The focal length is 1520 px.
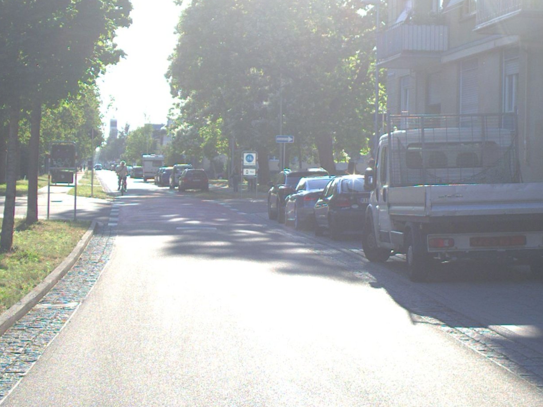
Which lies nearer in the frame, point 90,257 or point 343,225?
point 90,257

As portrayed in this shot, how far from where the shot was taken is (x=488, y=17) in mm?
40635

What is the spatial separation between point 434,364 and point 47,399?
136 inches

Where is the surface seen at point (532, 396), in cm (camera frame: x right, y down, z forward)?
(179, 132, 1046)

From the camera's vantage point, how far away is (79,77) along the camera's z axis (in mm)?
23350

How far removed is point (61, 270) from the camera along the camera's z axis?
21.0m

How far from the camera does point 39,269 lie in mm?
19982

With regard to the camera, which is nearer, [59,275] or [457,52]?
[59,275]

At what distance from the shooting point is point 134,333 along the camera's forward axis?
13845 mm

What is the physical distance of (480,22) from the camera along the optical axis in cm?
4165

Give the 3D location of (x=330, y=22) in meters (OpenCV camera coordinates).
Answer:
(2.81, -8.49, 71.70)

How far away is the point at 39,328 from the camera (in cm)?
1431

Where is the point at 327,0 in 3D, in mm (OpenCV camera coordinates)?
(2664, -9595, 72085)

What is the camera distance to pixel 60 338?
13403mm

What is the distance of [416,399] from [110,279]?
417 inches

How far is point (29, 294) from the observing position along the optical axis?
17.1 meters

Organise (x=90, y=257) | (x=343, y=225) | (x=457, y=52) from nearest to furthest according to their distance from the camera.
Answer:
(x=90, y=257) → (x=343, y=225) → (x=457, y=52)

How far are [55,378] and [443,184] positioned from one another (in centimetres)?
1002

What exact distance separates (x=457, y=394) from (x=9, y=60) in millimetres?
14189

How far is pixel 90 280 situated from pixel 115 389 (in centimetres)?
1000

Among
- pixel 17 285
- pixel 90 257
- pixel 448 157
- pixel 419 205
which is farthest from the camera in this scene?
pixel 90 257

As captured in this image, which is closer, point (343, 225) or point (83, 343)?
point (83, 343)

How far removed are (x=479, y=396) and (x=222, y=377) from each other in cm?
184
